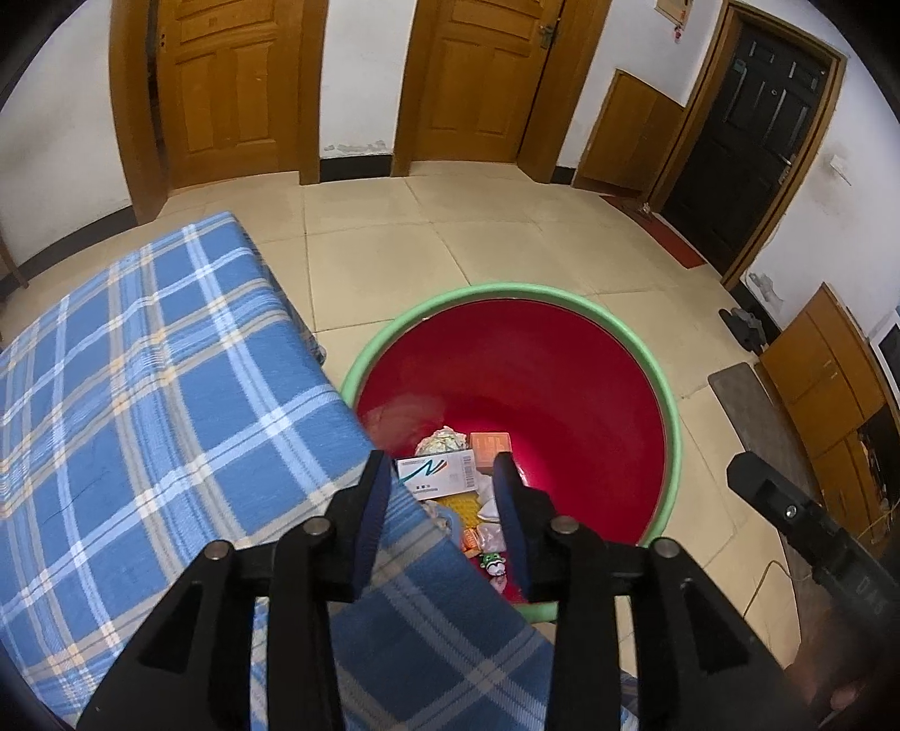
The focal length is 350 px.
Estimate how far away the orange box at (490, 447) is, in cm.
42.7
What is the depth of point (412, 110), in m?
1.269
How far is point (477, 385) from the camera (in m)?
0.377
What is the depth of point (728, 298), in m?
1.568
